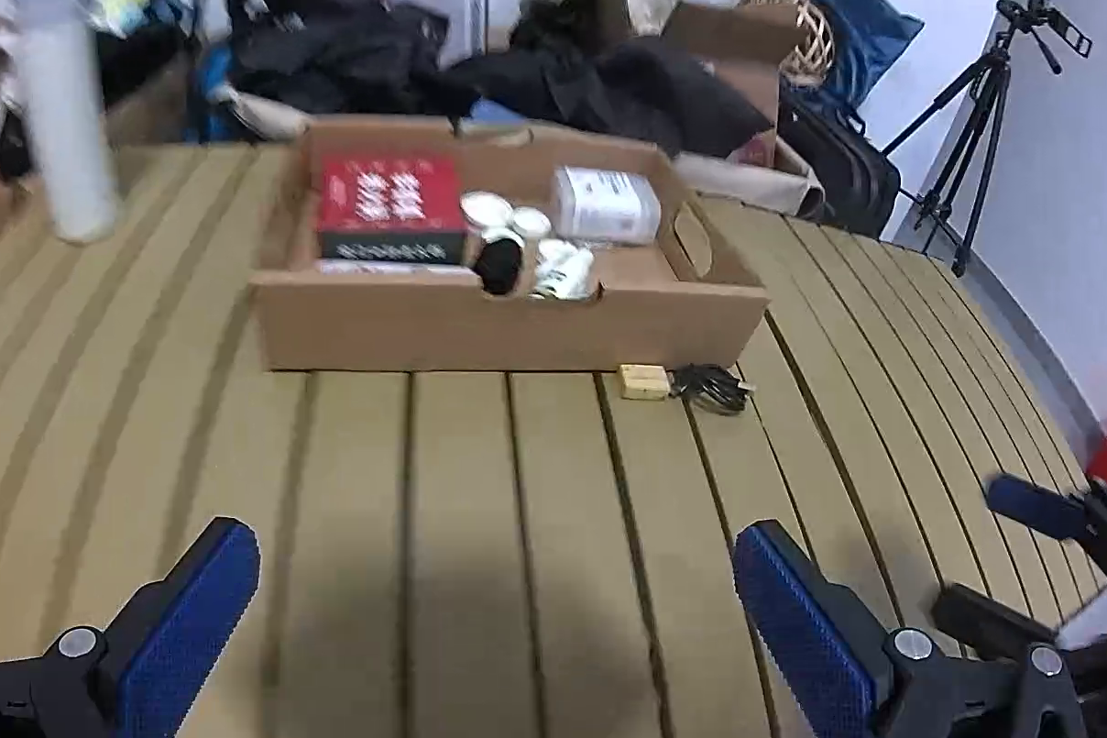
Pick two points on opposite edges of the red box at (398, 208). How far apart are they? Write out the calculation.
True size ≈ 10.0 cm
Opposite edges: (320, 205), (460, 211)
Apparent size = √((460 - 320)² + (211 - 205)²) = 140 px
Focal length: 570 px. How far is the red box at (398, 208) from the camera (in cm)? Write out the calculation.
Distance from the camera = focal length × true size / apparent size = 570 × 10.0 / 140 = 40.7 cm
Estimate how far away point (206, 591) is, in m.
0.082
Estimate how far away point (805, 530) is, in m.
0.295
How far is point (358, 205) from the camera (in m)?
0.386
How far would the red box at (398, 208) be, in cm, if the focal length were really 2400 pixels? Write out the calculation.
Distance from the camera = focal length × true size / apparent size = 2400 × 10.0 / 140 = 171.4 cm
